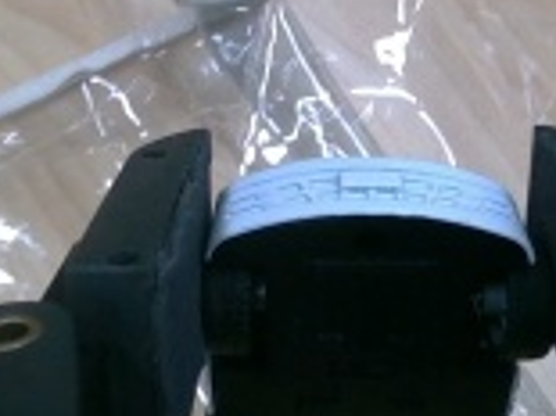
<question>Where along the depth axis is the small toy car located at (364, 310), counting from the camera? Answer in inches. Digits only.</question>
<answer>3.7</answer>
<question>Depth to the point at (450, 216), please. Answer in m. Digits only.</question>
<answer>0.090</answer>
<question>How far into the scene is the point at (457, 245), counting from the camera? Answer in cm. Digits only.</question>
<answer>9.1</answer>
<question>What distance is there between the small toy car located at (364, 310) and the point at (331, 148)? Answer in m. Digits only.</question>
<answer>0.222</answer>
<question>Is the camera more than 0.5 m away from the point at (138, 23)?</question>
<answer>No</answer>
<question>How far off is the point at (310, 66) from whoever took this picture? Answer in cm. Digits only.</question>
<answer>32.0</answer>
